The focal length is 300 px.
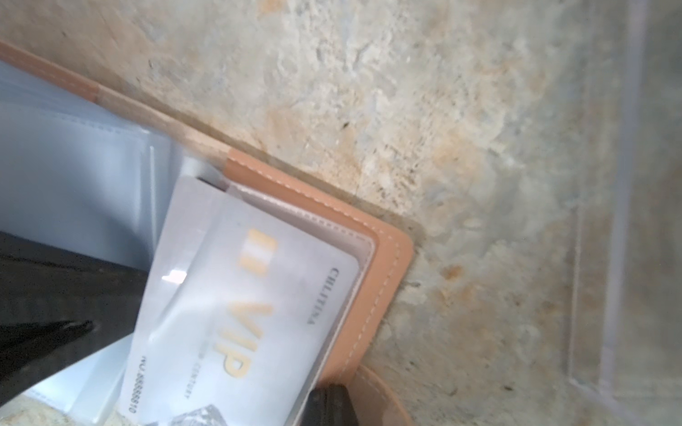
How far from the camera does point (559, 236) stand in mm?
83

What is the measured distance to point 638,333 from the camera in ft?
0.272

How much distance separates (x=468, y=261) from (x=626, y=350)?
47mm

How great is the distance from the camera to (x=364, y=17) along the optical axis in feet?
0.271

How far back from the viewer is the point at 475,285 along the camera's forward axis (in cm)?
8.8

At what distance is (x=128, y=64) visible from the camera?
9.5 cm

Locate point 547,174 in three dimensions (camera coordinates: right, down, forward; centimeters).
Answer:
(5.3, -0.9, 8.1)

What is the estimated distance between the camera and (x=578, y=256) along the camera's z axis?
8.3cm

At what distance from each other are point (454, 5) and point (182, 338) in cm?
12.0

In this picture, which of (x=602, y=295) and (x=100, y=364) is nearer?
(x=602, y=295)

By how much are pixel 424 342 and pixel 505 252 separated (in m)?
0.034

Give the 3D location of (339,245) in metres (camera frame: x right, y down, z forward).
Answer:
(-0.001, 0.009, 0.089)

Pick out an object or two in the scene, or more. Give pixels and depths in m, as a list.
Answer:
- pale plastic VIP credit card [246,324]: 0.094 m
- open tan leather card holder [381,276]: 0.089 m

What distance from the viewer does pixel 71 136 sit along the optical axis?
95 millimetres

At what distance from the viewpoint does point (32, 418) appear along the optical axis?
0.126 m

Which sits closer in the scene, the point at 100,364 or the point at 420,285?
the point at 420,285
